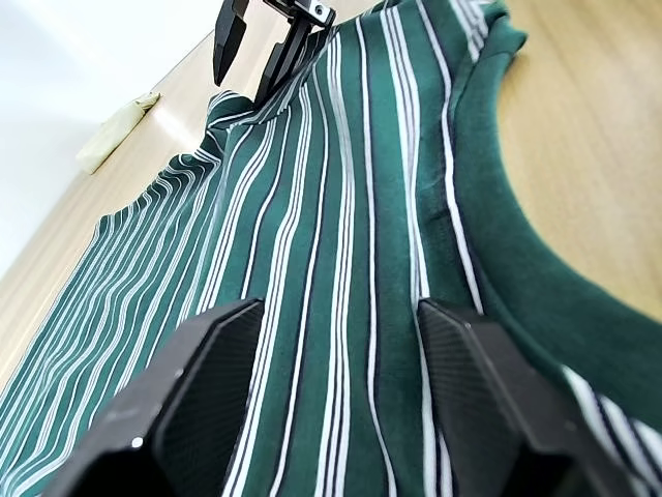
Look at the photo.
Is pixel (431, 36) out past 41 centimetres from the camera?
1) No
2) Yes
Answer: 1
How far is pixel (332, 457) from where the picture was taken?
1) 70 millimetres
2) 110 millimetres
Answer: 2
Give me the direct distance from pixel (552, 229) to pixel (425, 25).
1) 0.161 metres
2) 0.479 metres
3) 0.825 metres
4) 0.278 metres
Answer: 1
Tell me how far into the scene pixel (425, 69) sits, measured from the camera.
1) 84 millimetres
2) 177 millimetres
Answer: 2
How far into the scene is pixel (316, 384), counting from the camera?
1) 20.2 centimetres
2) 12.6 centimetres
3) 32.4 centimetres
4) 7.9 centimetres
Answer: 2
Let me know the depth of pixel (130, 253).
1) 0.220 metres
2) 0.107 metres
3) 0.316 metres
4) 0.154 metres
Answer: 3
